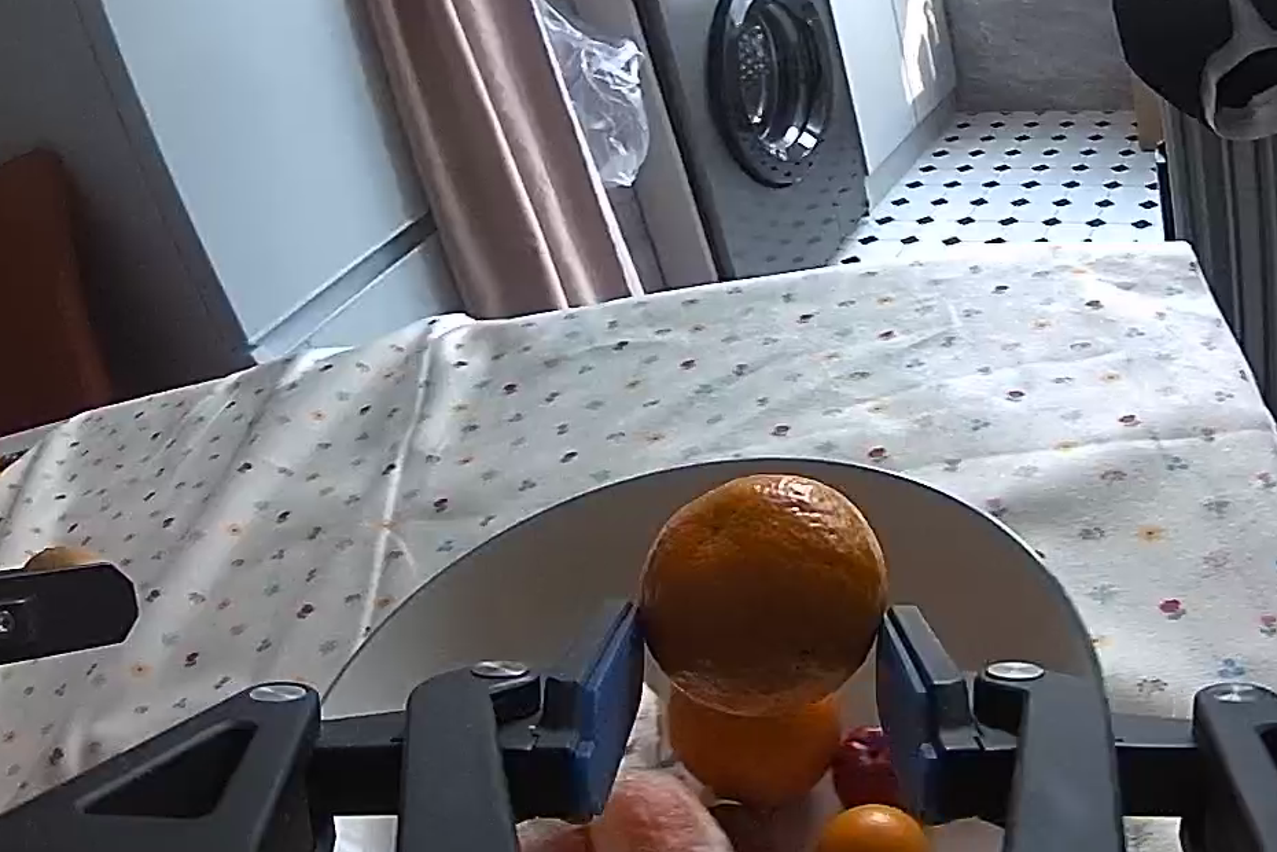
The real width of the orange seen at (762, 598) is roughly 3.3 cm.
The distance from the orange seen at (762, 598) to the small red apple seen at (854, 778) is 11.3 cm.
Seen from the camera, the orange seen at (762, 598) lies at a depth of 12.9 cm.
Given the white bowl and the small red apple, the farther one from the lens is the white bowl.
